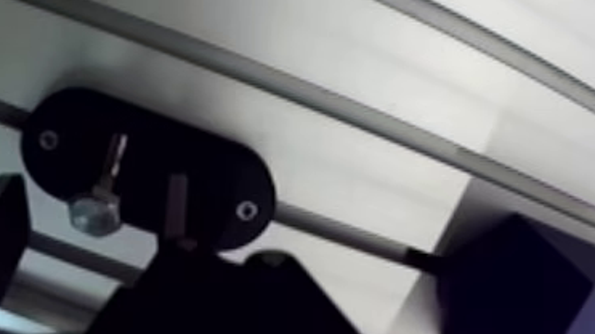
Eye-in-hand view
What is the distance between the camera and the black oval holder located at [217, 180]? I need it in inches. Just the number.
9.3
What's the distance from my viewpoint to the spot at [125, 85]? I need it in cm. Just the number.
22.9
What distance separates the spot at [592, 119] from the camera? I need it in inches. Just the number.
10.5
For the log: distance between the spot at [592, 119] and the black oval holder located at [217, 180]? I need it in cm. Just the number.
17.7
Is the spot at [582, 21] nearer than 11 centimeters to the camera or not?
no
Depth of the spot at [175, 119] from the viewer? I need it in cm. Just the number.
23.6
